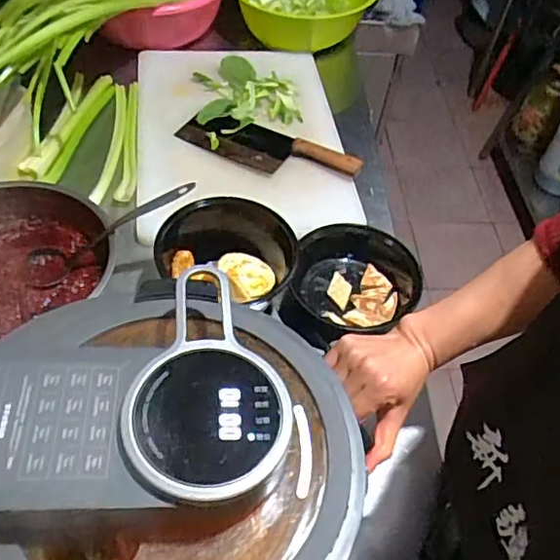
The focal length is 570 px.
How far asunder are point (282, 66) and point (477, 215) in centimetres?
120.1

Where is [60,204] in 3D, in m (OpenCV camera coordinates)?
(-0.291, -0.100, 0.753)

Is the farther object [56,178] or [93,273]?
[56,178]

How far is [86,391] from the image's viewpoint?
40.3 centimetres

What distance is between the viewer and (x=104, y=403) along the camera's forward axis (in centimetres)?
39.8

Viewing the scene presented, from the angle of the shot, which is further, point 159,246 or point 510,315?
point 159,246

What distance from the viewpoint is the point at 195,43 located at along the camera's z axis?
1.179m

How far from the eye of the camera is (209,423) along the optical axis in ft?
1.268

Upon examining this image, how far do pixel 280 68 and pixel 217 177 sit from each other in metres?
0.411

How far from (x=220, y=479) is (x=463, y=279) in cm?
187.0

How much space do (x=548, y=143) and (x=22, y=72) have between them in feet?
6.261

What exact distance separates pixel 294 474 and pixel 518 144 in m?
2.041

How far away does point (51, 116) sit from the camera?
879 mm

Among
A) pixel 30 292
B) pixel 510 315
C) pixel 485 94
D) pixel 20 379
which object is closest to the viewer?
pixel 20 379

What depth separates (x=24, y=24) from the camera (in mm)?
842

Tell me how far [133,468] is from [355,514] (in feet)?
0.559

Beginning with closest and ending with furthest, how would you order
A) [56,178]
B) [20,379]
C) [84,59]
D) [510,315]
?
1. [20,379]
2. [510,315]
3. [56,178]
4. [84,59]

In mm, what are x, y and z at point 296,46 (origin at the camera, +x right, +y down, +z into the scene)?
(32, -470, 1160)

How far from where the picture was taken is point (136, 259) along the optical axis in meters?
0.784

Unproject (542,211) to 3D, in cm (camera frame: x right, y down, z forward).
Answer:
(96.6, -24.9, 211.8)

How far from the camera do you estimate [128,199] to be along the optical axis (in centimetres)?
83.7

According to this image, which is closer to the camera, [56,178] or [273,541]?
[273,541]

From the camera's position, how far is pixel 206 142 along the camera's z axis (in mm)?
943
